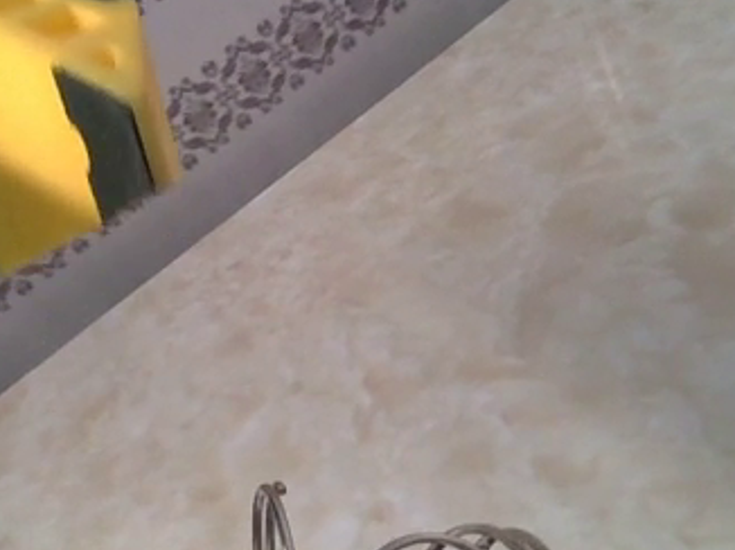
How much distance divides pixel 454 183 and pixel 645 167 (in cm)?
13.4

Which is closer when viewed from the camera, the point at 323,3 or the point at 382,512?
the point at 382,512

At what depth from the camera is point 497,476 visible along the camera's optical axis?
0.425 m

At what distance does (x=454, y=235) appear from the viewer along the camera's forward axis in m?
0.583

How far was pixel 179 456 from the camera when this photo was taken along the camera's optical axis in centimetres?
54.2

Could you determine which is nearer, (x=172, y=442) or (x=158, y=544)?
(x=158, y=544)

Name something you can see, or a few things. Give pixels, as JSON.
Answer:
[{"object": "small wire ring", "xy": [273, 528]}]

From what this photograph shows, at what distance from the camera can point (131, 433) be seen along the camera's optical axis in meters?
0.583

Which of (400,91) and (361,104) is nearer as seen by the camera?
(400,91)

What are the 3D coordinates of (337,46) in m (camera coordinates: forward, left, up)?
(0.799, 0.028, 0.206)

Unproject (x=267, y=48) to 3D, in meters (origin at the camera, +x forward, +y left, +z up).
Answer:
(0.768, 0.088, 0.197)

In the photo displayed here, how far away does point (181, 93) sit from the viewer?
29.29 inches

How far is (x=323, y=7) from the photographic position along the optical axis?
780 mm

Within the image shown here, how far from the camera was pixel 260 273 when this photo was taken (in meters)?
0.658

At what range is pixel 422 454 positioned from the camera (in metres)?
0.456

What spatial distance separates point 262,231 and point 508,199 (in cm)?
21.1

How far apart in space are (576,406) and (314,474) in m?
0.143

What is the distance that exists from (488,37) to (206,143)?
25.9 cm
